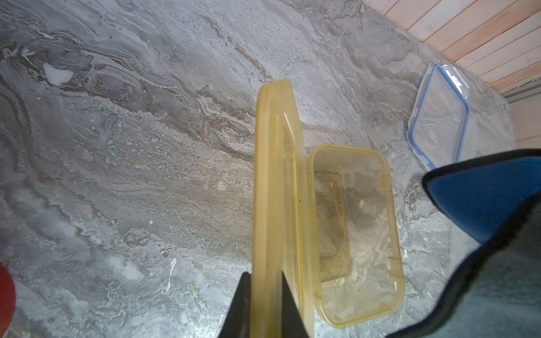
Seen from the camera, the spot at column 292, row 312 lies at a depth of seven centimetres.
Of the spot at column 109, row 141 and the spot at column 261, row 30, the more distant from the viewpoint is the spot at column 261, row 30.
Between the spot at column 40, row 182 and the spot at column 178, row 88, the greater distance from the camera belongs to the spot at column 178, row 88.
From the lens, the spot at column 205, row 185 is about twenty-one centimetres away.
The distance from the camera to the spot at column 64, row 170 comes out to seventeen centimetres.
Straight-line distance, the spot at column 178, row 88 to the spot at column 261, row 30: fifteen centimetres.
